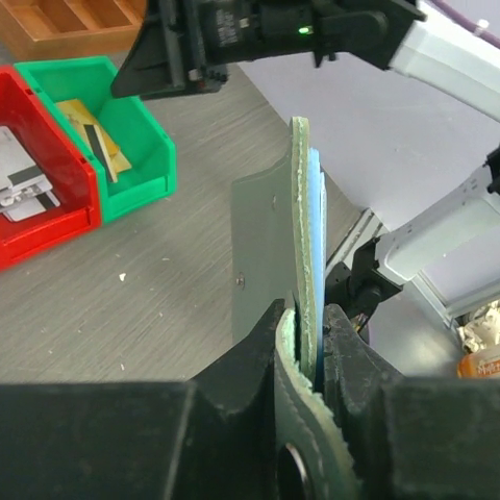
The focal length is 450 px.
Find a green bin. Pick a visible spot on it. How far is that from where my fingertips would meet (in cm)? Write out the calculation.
Where the fingertips would meet: pixel (302, 307), depth ≈ 14.9 cm
Green bin: pixel (66, 78), depth ≈ 52.4 cm
Ahead = object depth − fingertip depth = 52.4 − 14.9 = 37.5 cm
Right of the fingertips ≈ -28.4 cm
Down from the fingertips ≈ -22.2 cm
Distance = √(ahead² + right² + down²) = √(37.5² + (-28.4)² + (-22.2)²) = 52.0 cm
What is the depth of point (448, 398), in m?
0.033
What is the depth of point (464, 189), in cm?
55.1
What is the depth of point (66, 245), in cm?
49.5
